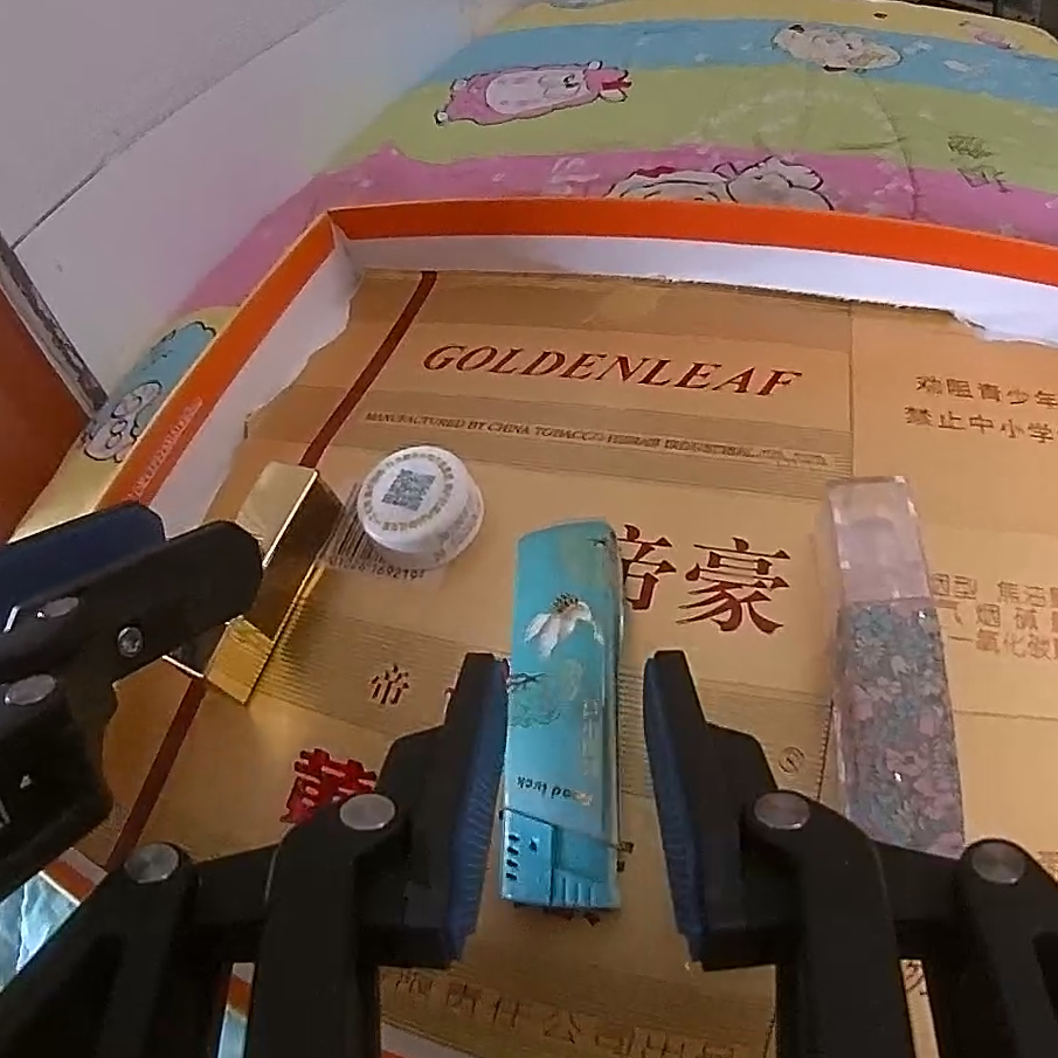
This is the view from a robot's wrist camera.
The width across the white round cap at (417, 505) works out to 3 cm.
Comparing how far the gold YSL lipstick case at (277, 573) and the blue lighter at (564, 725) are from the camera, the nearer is the blue lighter.
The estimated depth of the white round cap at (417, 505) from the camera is 17 cm.
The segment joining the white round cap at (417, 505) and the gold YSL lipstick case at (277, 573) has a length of 4 cm.
